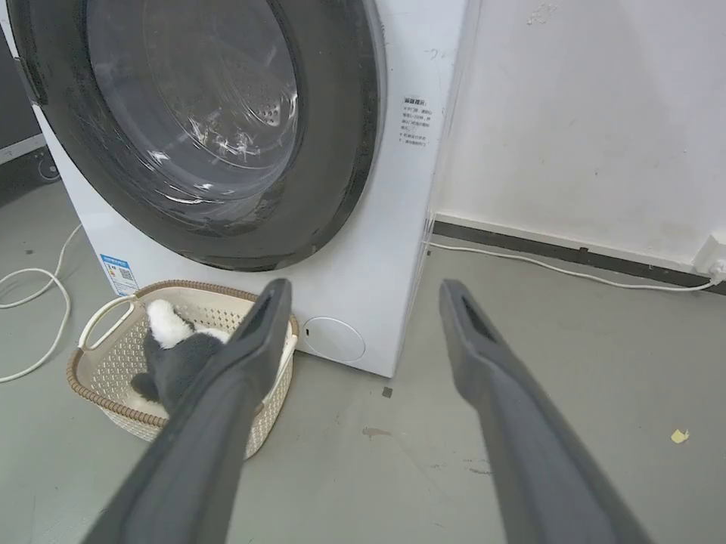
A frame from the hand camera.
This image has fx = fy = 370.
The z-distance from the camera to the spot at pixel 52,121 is 49 cm.
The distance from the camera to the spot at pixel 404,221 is 45 cm.
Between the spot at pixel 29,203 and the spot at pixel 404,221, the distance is 128 cm.
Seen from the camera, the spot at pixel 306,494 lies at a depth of 53 cm.
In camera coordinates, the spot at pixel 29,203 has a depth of 110 cm.
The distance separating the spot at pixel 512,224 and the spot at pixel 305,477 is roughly 78 cm.
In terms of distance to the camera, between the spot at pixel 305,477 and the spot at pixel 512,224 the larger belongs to the spot at pixel 512,224.
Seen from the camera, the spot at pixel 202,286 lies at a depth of 63 cm.
